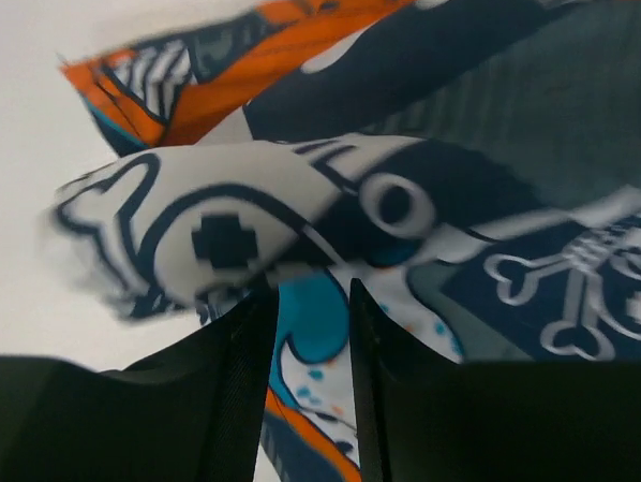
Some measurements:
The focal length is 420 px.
Taking the point at (x=507, y=155) as the reference, how far behind it is the point at (x=136, y=331) in depth?

It's 0.052 m farther away.

depth check: the point at (x=227, y=198) vs the point at (x=72, y=309), which is farther

The point at (x=72, y=309) lies farther out.

between the point at (x=173, y=349) and the point at (x=123, y=141) which is further from camera

The point at (x=123, y=141), it's more distant.

Let me know the depth of the point at (x=229, y=313).

Approximately 0.109 m.

Give me the direct distance from the point at (x=123, y=141) to the point at (x=227, y=198).

Around 0.046 m.

How long would a straight line from the point at (x=229, y=313) to the point at (x=72, y=309) be?

About 0.108 m, straight-line.

Straight-line distance, the point at (x=173, y=349) to the point at (x=507, y=155)?

About 0.111 m.

